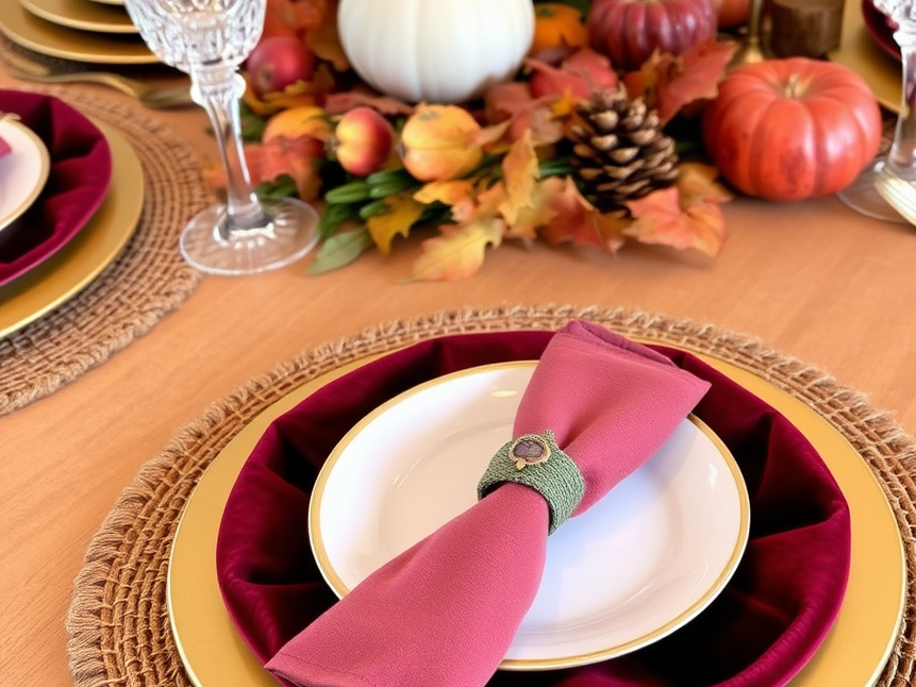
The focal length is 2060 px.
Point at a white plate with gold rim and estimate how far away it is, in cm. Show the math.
Position in the image: (584, 559)
Endpoints: (325, 464), (733, 569)
Apparent size = √((733 − 325)² + (569 − 464)²) = 421 px
Actual size ≈ 18.0 cm
Distance = focal length × actual size / apparent size = 2060 × 18.0 / 421 = 88.1 cm
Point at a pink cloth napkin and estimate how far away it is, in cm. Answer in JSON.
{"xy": [486, 551], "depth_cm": 81.6}
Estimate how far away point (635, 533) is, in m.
0.874
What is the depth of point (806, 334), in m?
1.049
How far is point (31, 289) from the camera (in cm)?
108.7
